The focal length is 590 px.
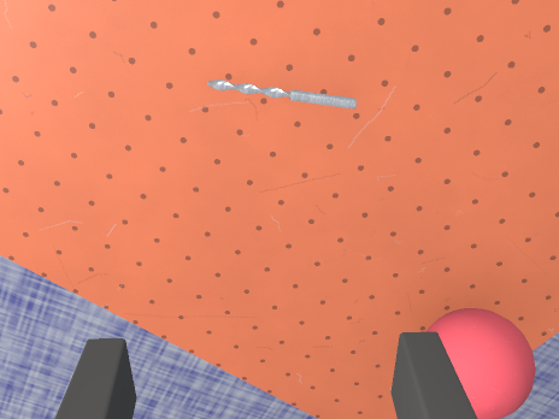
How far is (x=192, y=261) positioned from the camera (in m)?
0.365

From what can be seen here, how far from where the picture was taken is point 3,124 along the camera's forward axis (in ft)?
1.039

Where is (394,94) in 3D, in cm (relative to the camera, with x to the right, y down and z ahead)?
(5.9, -5.9, 30.8)

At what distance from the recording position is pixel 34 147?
32.4 centimetres

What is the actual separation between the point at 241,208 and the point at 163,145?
2.29 inches

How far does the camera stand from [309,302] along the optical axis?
38.2cm

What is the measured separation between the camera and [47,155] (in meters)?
0.326

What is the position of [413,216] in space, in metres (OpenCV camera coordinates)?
(0.078, 0.004, 0.347)

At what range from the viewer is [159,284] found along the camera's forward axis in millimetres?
374

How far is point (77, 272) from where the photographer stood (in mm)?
370

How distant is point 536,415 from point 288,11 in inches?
13.46

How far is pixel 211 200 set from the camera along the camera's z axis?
13.45 inches
